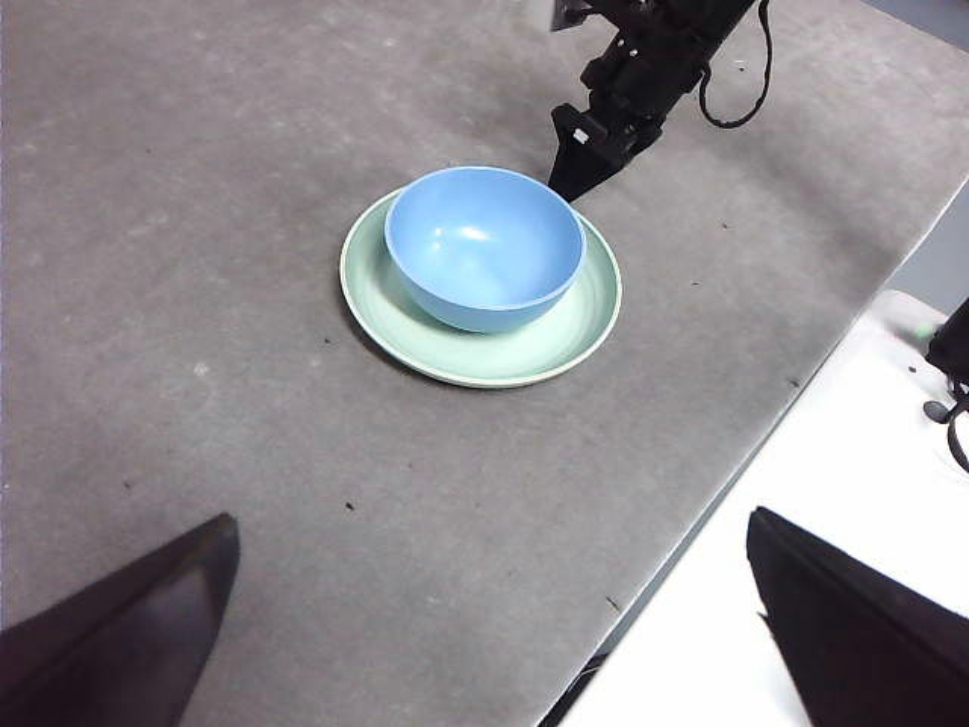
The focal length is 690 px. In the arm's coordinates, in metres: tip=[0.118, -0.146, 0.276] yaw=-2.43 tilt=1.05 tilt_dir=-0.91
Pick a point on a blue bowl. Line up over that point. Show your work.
Blue bowl: pixel (482, 247)
Where the gripper would land: below the image
Offset right in the image ≈ 0.011 m
Offset up in the image ≈ 0.345 m
Image right, in the arm's axes = (cos(yaw), sin(yaw)) = (cos(-2.43), sin(-2.43)) = (-0.757, -0.653)
Image up, in the arm's axes = (-sin(yaw), cos(yaw)) = (0.653, -0.757)
Move = offset right × image right + offset up × image up = 0.011 × (-0.757, -0.653) + 0.345 × (0.653, -0.757) = (0.217, -0.268) m
Target = tip + move = (0.118, -0.146) + (0.217, -0.268) = (0.335, -0.414) m
Length of the move = √(0.217² + (-0.268)²) = 0.345 m
Lined up before the move (within 0.02 m)? 0.345 ≥ 0.02, so no
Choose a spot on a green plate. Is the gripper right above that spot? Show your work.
Green plate: pixel (583, 311)
Where the gripper would land: below the image
Offset right in the image ≈ 0.086 m
Offset up in the image ≈ 0.291 m
Image right, in the arm's axes = (cos(yaw), sin(yaw)) = (cos(-2.43), sin(-2.43)) = (-0.757, -0.653)
Image up, in the arm's axes = (-sin(yaw), cos(yaw)) = (0.653, -0.757)
Move = offset right × image right + offset up × image up = 0.086 × (-0.757, -0.653) + 0.291 × (0.653, -0.757) = (0.125, -0.276) m
Target = tip + move = (0.118, -0.146) + (0.125, -0.276) = (0.243, -0.422) m
Length of the move = √(0.125² + (-0.276)²) = 0.303 m
Lined up (within 0.02 m)? 0.303 ≥ 0.02, so no
